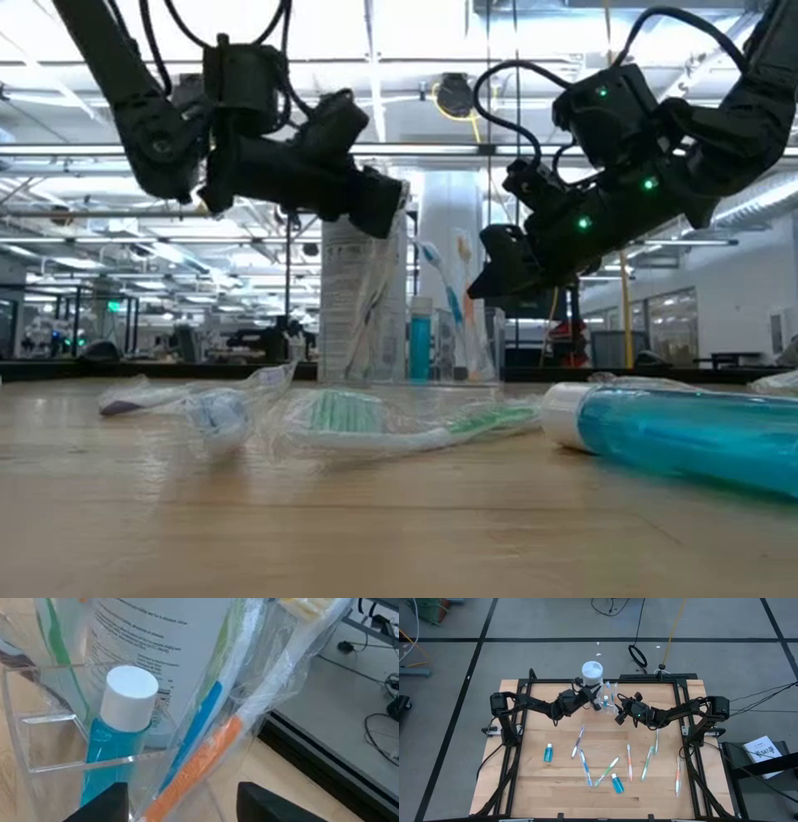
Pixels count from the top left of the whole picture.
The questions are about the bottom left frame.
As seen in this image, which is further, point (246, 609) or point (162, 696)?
point (162, 696)

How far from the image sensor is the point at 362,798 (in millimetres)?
264

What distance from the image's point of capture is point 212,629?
0.674ft

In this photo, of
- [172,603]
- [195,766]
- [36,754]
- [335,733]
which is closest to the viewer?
[195,766]

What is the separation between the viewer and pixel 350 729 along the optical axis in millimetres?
1977

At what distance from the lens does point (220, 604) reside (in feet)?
0.645

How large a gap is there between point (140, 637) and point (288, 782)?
0.151m

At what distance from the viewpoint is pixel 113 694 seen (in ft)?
0.470

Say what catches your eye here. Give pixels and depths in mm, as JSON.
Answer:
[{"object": "teal white-capped tube", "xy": [119, 733], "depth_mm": 153}, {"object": "orange-handled brush", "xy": [197, 762], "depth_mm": 134}]

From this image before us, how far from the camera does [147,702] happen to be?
14.7 cm

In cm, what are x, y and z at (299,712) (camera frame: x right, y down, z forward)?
(51.2, 1.9, 198.4)

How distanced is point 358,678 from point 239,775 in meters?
2.430

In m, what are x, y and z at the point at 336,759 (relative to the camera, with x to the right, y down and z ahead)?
(0.099, 0.037, 0.280)

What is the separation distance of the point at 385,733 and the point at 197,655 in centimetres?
206.7

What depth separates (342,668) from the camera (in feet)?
8.366

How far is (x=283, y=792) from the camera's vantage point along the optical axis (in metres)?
0.262

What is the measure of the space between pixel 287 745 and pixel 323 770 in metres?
0.032

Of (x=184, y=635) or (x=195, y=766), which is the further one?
(x=184, y=635)
